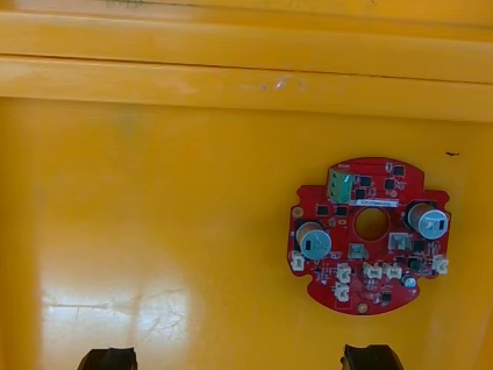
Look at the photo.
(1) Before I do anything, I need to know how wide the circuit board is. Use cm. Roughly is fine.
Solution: Somewhere near 9 cm.
